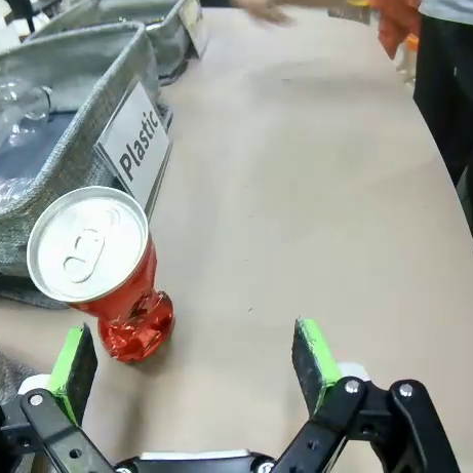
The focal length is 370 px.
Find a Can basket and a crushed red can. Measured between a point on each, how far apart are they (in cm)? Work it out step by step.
Can basket: at (152, 5), depth ≈ 61.7 cm
Crushed red can: at (92, 260), depth ≈ 14.2 cm
Offset across the image ≈ 44.9 cm
Depth offset = 61.7 - 14.2 = 47.5 cm
Distance = sqrt(offset across the image^2 + depth offset^2) = sqrt(44.9^2 + 47.5^2) = 65.4 cm
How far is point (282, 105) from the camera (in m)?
0.426
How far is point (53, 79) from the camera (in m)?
0.430
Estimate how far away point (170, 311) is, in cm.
24.0
